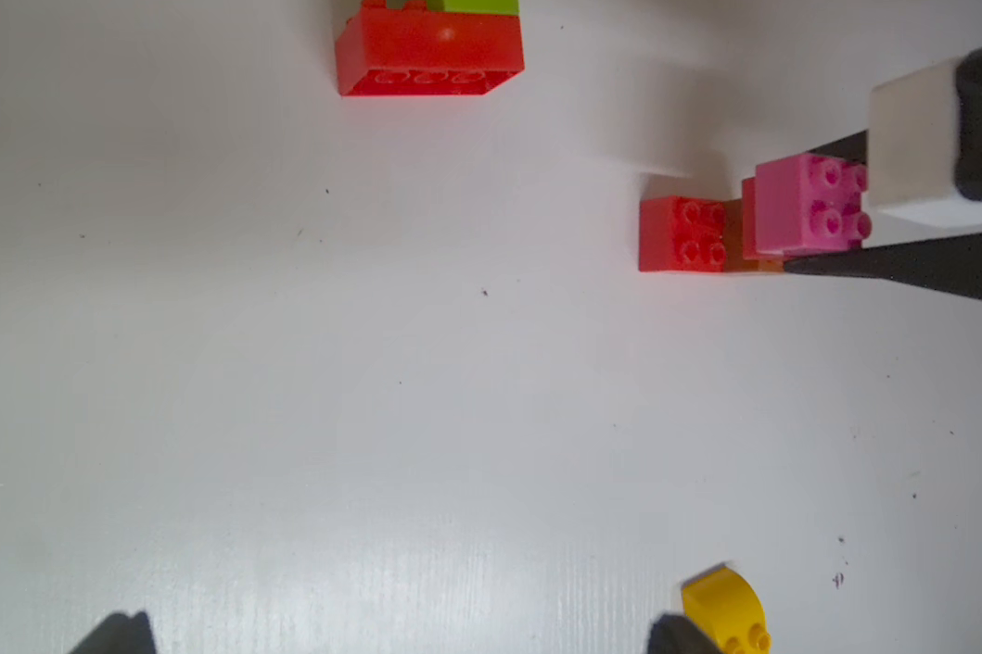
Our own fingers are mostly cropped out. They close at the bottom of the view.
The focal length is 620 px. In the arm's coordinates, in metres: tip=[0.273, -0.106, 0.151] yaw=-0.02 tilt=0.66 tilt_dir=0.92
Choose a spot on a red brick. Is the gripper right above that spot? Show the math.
Red brick: at (681, 234)
Spot straight below the gripper: (237, 466)
Offset right in the image ≈ 0.191 m
Offset up in the image ≈ 0.086 m
Image right, in the arm's axes = (cos(yaw), sin(yaw)) = (cos(-0.02), sin(-0.02)) = (1.000, -0.020)
Image up, in the arm's axes = (-sin(yaw), cos(yaw)) = (0.020, 1.000)
Move = offset right × image right + offset up × image up = 0.191 × (1.000, -0.020) + 0.086 × (0.020, 1.000) = (0.193, 0.082) m
Target = tip + move = (0.273, -0.106) + (0.193, 0.082) = (0.466, -0.024) m
Length of the move = √(0.193² + 0.082²) = 0.210 m
Lined up (within 0.02 m)? 0.210 ≥ 0.02, so no
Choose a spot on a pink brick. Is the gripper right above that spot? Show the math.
Pink brick: at (809, 204)
Spot straight below the gripper: (237, 466)
Offset right in the image ≈ 0.209 m
Offset up in the image ≈ 0.092 m
Image right, in the arm's axes = (cos(yaw), sin(yaw)) = (cos(-0.02), sin(-0.02)) = (1.000, -0.020)
Image up, in the arm's axes = (-sin(yaw), cos(yaw)) = (0.020, 1.000)
Move = offset right × image right + offset up × image up = 0.209 × (1.000, -0.020) + 0.092 × (0.020, 1.000) = (0.211, 0.088) m
Target = tip + move = (0.273, -0.106) + (0.211, 0.088) = (0.484, -0.018) m
Length of the move = √(0.211² + 0.088²) = 0.229 m
Lined up (within 0.02 m)? 0.229 ≥ 0.02, so no
